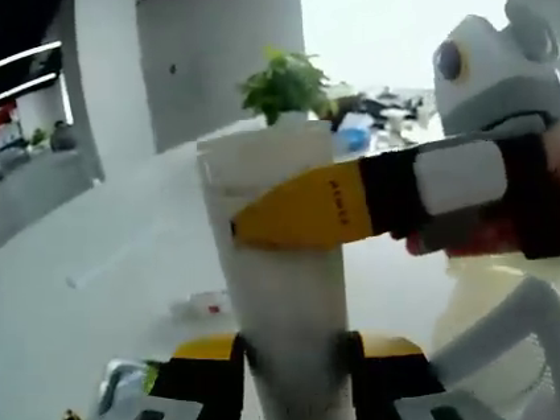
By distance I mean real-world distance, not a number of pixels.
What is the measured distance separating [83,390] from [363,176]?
15.91 inches

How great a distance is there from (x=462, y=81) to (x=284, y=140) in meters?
0.11

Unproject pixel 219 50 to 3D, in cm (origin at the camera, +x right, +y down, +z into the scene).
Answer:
(-61.6, -160.8, 246.8)

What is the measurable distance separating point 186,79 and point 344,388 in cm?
327.0

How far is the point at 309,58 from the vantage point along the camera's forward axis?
0.98m

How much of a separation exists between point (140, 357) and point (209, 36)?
2968mm

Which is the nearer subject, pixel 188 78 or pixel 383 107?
pixel 383 107

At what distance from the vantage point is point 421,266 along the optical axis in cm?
38.9

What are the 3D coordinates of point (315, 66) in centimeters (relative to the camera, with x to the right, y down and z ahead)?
(12.5, -52.4, 92.7)

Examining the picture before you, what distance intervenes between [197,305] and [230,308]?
4.4cm

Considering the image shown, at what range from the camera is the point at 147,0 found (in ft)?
8.29

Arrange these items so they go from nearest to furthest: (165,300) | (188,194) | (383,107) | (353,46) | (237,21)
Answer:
(165,300) → (188,194) → (383,107) → (353,46) → (237,21)

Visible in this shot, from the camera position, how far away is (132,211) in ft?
2.22

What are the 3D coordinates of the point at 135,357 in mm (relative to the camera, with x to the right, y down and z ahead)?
(-191, 192, 295)

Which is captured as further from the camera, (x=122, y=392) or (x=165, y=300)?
(x=165, y=300)

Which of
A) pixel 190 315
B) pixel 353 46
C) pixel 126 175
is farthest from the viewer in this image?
pixel 353 46

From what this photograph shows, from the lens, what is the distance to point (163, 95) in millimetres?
3005

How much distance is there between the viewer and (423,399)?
0.06m

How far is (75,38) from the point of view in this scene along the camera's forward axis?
5.415 ft

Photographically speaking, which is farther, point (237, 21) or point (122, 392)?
point (237, 21)

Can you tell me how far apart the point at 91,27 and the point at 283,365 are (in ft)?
9.69

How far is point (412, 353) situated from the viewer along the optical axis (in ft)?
0.26

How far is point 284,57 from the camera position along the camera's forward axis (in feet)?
3.08
